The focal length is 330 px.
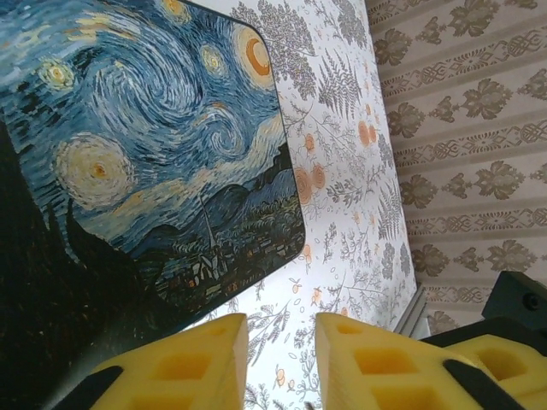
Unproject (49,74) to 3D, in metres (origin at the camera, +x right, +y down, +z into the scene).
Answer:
(-0.065, -0.037, 0.094)

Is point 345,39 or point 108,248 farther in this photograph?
point 345,39

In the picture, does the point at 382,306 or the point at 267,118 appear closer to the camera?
the point at 267,118

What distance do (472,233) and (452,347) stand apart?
0.584 meters

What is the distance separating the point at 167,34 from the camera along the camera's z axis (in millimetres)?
129

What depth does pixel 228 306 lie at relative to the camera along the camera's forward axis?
0.785ft

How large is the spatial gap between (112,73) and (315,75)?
1.075 feet

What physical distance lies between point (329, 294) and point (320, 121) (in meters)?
0.199

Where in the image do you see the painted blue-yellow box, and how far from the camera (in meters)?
(154, 128), 0.120 meters

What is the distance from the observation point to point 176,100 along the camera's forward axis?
130 millimetres

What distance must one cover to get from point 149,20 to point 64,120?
55 mm

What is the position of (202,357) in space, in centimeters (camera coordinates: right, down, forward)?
(-1.6, 3.2, 7.0)

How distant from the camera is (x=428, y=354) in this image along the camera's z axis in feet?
0.218

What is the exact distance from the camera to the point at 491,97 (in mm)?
556

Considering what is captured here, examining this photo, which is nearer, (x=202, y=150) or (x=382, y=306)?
(x=202, y=150)

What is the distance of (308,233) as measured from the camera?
13.39 inches

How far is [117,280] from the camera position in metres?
0.103

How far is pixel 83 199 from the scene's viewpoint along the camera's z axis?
98mm

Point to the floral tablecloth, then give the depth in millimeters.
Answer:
[342, 213], 410 millimeters
